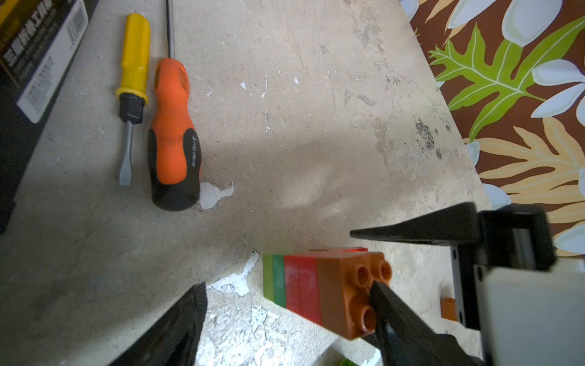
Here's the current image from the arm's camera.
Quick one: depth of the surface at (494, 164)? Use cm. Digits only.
48.0
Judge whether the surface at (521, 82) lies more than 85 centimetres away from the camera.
no
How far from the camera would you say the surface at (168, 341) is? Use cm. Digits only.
6.7
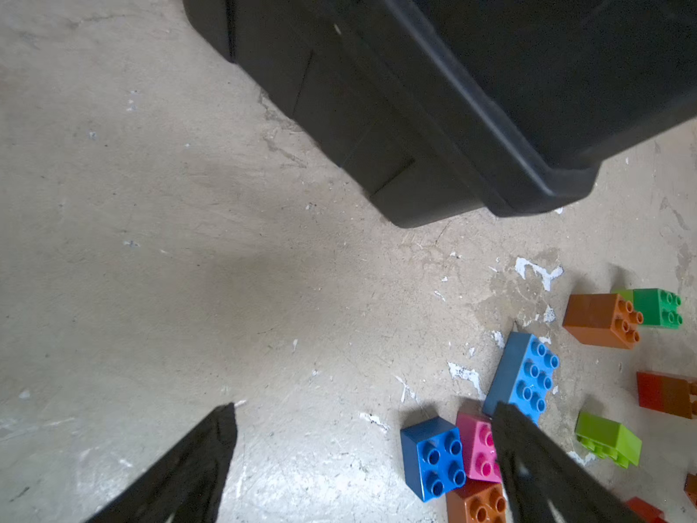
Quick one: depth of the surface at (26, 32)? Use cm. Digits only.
14.7
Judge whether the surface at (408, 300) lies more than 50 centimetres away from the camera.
no
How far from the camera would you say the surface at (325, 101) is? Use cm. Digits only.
14.6
